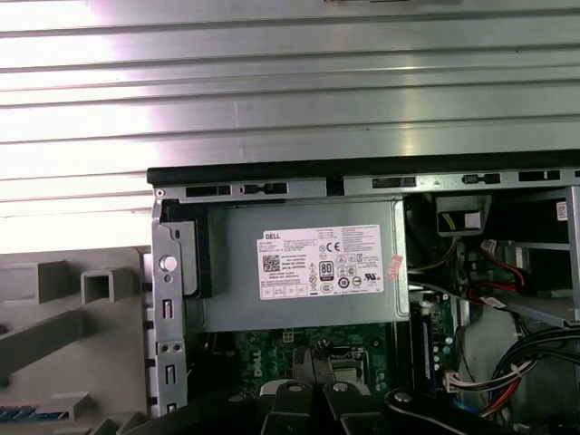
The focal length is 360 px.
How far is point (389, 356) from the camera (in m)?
0.363
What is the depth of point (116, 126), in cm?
38.2
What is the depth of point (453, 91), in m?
0.391
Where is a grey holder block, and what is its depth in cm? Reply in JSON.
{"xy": [113, 285], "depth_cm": 33.3}
